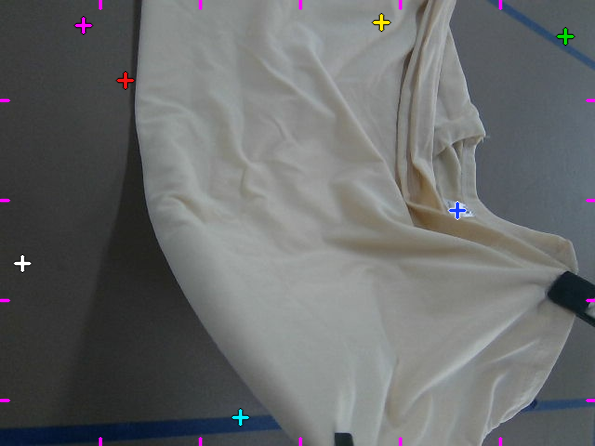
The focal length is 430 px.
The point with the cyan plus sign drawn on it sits three hundred millimetres from the camera.
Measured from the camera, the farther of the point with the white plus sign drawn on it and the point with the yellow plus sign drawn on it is the point with the yellow plus sign drawn on it.
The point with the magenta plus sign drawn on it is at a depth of two hundred eighty-one millimetres.
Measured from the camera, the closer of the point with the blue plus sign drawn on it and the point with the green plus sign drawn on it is the point with the blue plus sign drawn on it.
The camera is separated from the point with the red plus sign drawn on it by two hundred ninety-one millimetres.
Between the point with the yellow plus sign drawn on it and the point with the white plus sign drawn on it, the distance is three hundred fifty millimetres.
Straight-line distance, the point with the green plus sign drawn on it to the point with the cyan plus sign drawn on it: six hundred twenty-three millimetres.
